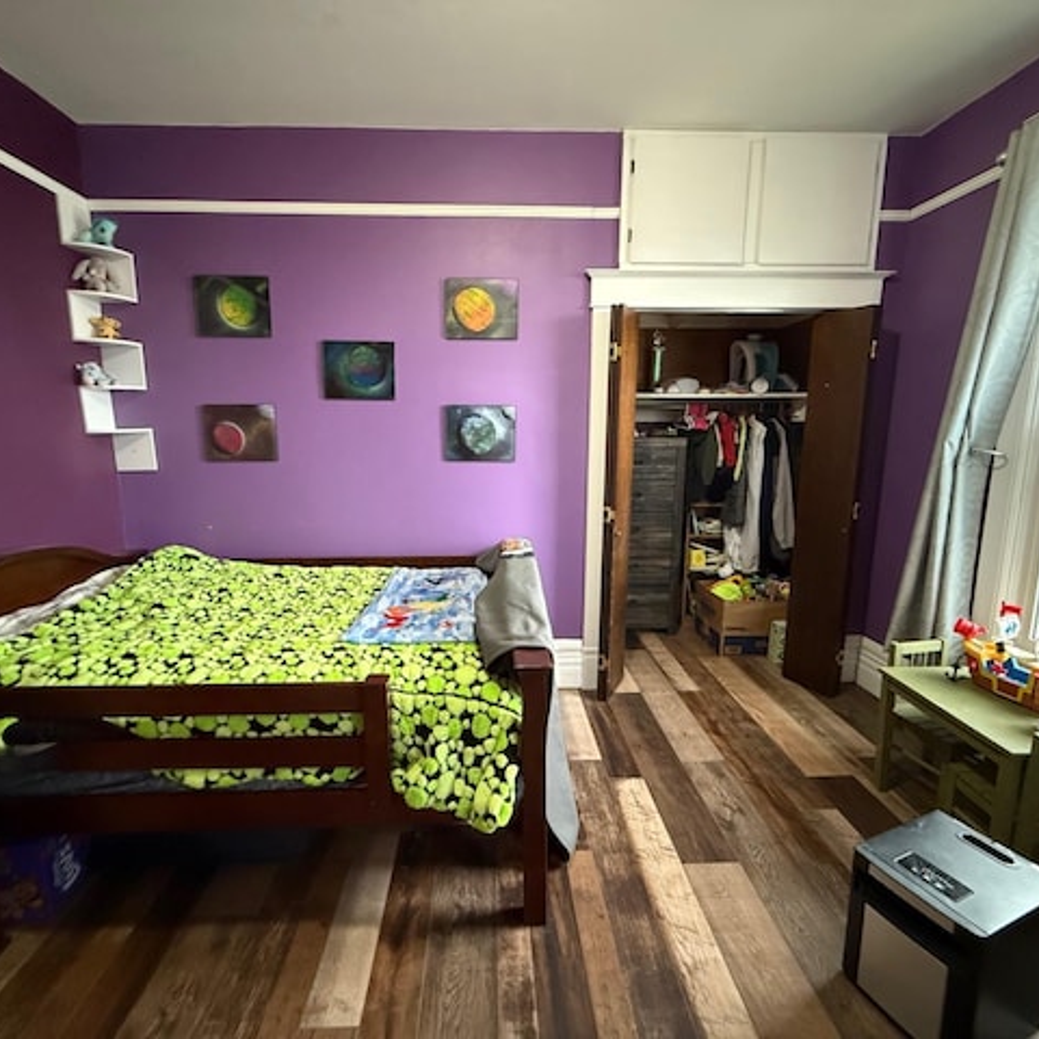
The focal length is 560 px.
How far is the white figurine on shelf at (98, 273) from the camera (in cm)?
240.2
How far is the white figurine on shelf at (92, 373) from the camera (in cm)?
241.6
